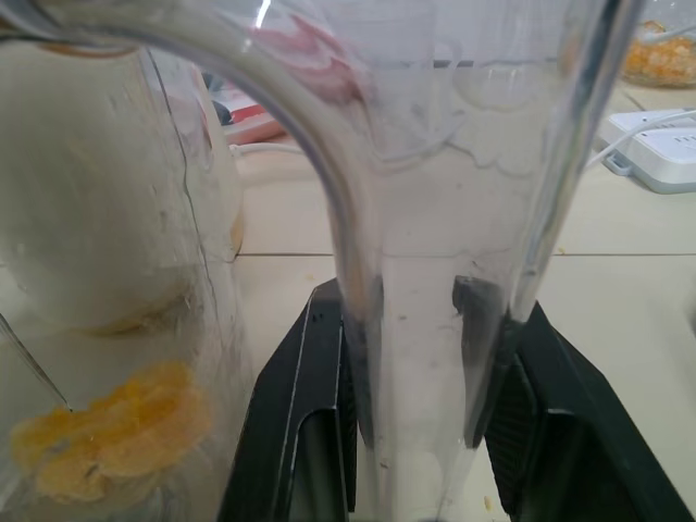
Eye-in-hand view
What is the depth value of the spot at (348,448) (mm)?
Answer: 66 millimetres
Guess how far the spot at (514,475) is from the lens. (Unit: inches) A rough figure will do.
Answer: 3 inches
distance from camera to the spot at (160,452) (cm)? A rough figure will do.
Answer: 10 centimetres
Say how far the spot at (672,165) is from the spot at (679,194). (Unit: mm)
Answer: 21 millimetres
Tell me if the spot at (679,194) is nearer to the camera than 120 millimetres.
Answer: no
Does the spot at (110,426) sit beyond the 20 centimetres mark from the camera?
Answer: no
